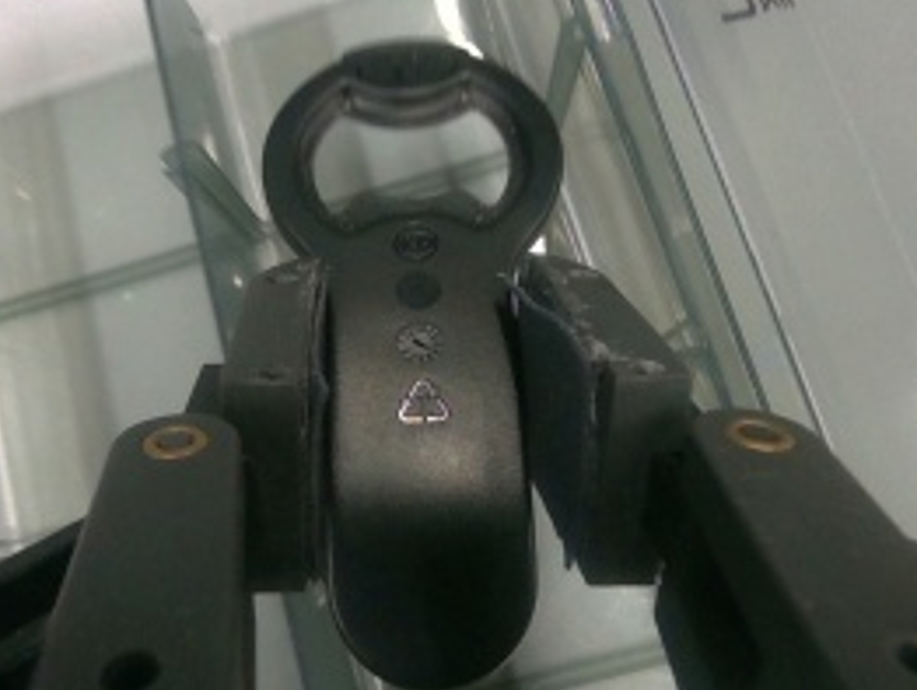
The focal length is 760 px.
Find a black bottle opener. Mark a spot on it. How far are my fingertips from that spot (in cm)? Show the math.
Where the fingertips would meet: pixel (426, 383), depth ≈ 11.2 cm
Black bottle opener: pixel (425, 569), depth ≈ 8.2 cm
Forward = object depth − fingertip depth = 8.2 − 11.2 = -3.0 cm
Right of the fingertips ≈ -0.2 cm
Down from the fingertips ≈ 1.8 cm
Straight-line distance = √(forward² + right² + down²) = √((-3.0)² + (-0.2)² + 1.8²) = 3.5 cm
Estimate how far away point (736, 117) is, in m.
0.142
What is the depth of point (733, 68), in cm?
14.3
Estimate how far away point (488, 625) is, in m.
0.082
